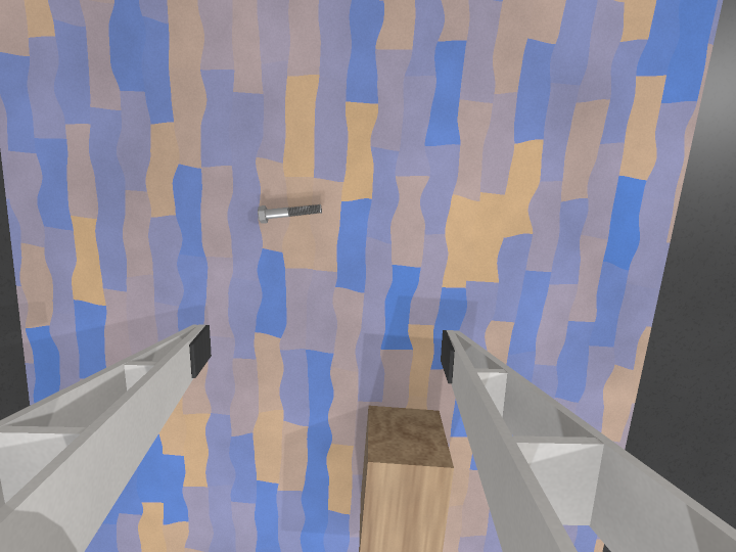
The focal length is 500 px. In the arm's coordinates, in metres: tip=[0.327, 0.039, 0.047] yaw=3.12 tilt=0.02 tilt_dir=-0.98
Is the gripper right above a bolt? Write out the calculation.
Bolt: at (286, 212)
Where the gripper would land: (346, 258)
Gap right in the image ≈ -0.030 m
Gap up in the image ≈ 0.024 m
Image right, in the arm's axes = (cos(yaw), sin(yaw)) = (cos(3.12), sin(3.12)) = (-1.000, 0.022)
Image up, in the arm's axes = (-sin(yaw), cos(yaw)) = (-0.022, -1.000)
Move = gap right * image right + gap up * image up = -0.030 * (-1.000, 0.022) + 0.024 * (-0.022, -1.000) = (0.029, -0.025) m
Target = tip + move = (0.327, 0.039) + (0.029, -0.025) = (0.356, 0.014) m
Length of the move = sqrt(0.029^2 + (-0.025)^2) = 0.038 m
Lined up (within 0.02 m)? 0.038 >= 0.02, so no
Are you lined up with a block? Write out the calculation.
Block: at (405, 481)
Where the gripper would land: (346, 258)
Gap right in the image ≈ 0.032 m
Gap up in the image ≈ -0.095 m
Image right, in the arm's axes = (cos(yaw), sin(yaw)) = (cos(3.12), sin(3.12)) = (-1.000, 0.022)
Image up, in the arm's axes = (-sin(yaw), cos(yaw)) = (-0.022, -1.000)
Move = gap right * image right + gap up * image up = 0.032 * (-1.000, 0.022) + (-0.095) * (-0.022, -1.000) = (-0.030, 0.096) m
Target = tip + move = (0.327, 0.039) + (-0.030, 0.096) = (0.297, 0.135) m
Length of the move = sqrt((-0.030)^2 + 0.096^2) = 0.101 m
Lined up (within 0.02 m)? 0.101 >= 0.02, so no
